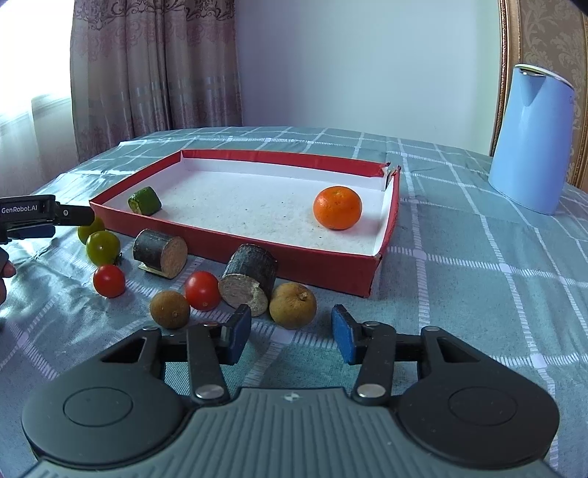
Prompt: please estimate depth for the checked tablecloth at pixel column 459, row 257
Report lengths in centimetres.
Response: 21.6 cm

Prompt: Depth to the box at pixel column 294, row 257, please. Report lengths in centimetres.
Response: 18.6 cm

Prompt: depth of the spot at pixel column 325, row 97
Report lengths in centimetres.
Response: 108.5 cm

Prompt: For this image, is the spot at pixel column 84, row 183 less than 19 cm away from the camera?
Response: No

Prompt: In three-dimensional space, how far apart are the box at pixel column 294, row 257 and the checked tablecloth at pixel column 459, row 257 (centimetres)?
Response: 15.3 cm

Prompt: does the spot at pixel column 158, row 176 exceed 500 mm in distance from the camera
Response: No

